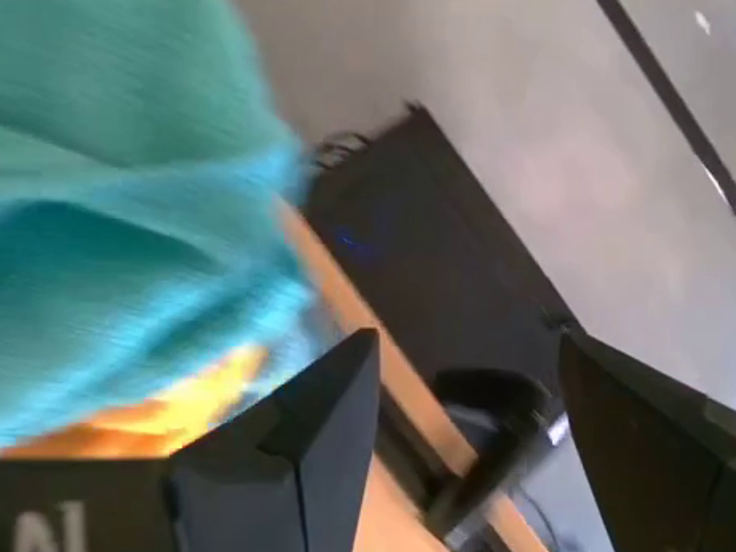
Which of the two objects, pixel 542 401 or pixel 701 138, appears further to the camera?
pixel 701 138

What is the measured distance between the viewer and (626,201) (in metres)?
1.17

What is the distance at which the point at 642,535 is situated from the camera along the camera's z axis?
0.07 meters

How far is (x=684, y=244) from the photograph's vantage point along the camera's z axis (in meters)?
1.22

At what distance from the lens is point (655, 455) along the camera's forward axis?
0.07 m

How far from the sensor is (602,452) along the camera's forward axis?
0.271 feet

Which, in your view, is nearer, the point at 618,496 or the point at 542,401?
the point at 618,496

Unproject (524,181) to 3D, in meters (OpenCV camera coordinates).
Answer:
(0.337, -0.204, 1.080)

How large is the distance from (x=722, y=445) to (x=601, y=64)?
4.382ft

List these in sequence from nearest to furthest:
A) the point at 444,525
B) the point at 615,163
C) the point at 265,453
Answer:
the point at 265,453
the point at 444,525
the point at 615,163

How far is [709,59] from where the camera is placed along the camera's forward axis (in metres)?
1.36

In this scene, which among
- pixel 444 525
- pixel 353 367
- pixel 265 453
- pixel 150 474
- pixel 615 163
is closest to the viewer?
pixel 150 474

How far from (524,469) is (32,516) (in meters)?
0.21

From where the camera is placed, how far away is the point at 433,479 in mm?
230

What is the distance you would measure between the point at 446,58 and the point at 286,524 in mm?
1076

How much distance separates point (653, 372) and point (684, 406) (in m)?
0.01

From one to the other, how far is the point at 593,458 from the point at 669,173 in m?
1.38

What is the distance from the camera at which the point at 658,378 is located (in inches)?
3.04

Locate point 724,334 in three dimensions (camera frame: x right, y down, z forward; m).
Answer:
(0.923, 0.152, 1.239)

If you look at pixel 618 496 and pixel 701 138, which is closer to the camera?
pixel 618 496

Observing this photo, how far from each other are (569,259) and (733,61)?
897 mm

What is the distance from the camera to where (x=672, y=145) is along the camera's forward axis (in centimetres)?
123.1

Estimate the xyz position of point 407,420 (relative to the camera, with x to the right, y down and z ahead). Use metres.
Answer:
(0.018, 0.062, 0.220)
